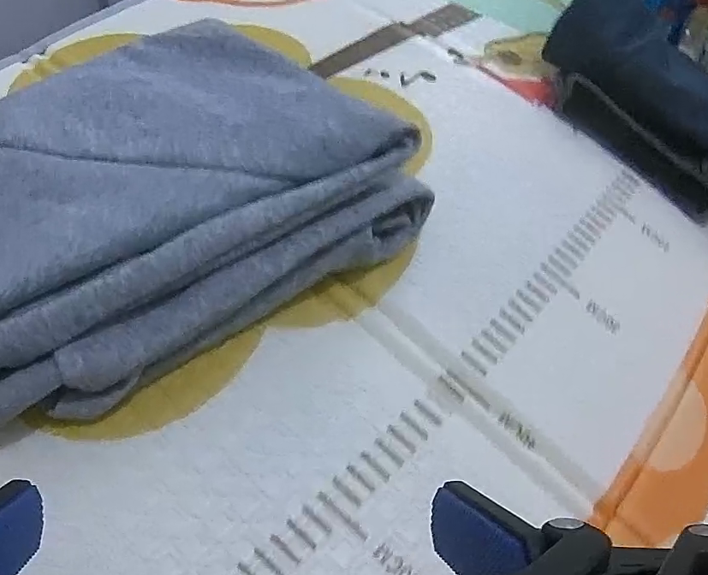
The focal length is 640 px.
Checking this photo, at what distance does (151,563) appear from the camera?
28.0 cm

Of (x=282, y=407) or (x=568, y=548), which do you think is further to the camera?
(x=282, y=407)

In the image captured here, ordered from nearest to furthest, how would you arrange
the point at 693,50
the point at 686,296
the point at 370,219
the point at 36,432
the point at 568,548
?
1. the point at 568,548
2. the point at 36,432
3. the point at 370,219
4. the point at 686,296
5. the point at 693,50

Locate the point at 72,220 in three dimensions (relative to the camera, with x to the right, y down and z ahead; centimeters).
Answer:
(-14.8, -3.8, 31.7)

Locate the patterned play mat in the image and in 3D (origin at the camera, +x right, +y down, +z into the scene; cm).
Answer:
[416,394], at (3.6, 6.0, 36.2)

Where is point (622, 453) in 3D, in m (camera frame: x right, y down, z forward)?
(0.169, 0.097, 0.363)

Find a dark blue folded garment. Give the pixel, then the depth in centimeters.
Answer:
[673,110], 50.5 centimeters

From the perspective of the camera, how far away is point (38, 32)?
1.47 meters

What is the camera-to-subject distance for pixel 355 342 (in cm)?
37.5

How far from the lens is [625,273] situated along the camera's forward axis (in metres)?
0.45

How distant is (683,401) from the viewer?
0.39m

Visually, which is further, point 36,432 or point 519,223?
point 519,223

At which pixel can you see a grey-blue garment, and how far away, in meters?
(124,205), 0.328 meters

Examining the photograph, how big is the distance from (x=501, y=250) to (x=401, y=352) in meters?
0.11

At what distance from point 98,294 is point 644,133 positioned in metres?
0.46

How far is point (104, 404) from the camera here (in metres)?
0.31

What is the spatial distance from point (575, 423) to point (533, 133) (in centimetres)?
25.8

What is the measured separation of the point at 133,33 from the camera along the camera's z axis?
1.749 feet

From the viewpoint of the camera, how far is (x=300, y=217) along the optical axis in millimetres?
346

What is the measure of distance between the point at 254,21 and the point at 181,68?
0.17 m
